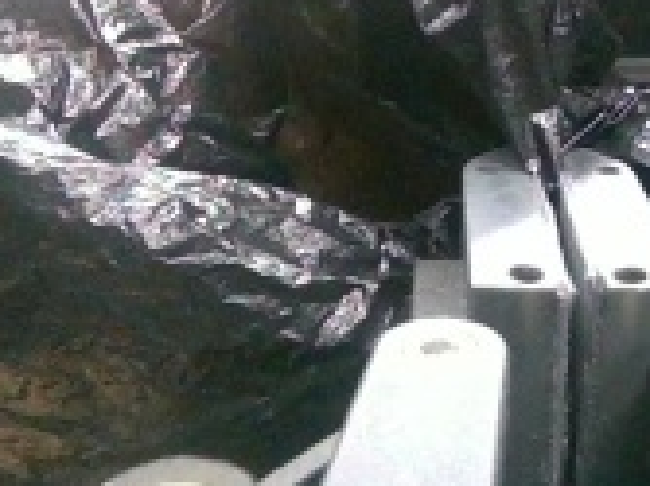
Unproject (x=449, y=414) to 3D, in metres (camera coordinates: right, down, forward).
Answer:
(0.010, 0.013, 0.066)

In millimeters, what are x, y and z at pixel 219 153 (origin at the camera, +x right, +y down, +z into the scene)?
(-19, -17, 163)

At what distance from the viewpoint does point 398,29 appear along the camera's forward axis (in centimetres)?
13.1

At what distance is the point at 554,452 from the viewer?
0.279 ft

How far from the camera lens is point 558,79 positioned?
0.397 feet

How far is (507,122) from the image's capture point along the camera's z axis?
115 mm

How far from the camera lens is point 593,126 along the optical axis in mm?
125

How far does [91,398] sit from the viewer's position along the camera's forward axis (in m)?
0.115

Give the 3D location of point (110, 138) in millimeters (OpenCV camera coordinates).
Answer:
(-37, -19, 156)

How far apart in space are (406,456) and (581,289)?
0.031 metres

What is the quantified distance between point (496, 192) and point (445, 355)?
0.034 meters

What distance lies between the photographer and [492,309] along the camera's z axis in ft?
0.270

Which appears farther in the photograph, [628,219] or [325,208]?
[325,208]

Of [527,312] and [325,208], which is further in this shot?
[325,208]

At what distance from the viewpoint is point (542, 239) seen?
0.291 ft

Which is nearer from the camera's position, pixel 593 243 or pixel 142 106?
pixel 593 243

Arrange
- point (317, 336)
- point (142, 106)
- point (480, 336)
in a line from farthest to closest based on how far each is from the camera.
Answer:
point (142, 106), point (317, 336), point (480, 336)

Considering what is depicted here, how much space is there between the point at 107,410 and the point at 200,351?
0.014m

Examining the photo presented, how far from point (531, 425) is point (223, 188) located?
59 mm

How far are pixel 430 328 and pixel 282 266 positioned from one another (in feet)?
0.129

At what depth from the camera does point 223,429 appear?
11.4 cm

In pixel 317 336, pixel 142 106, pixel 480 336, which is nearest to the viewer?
pixel 480 336

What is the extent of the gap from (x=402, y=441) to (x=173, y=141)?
10.7 centimetres
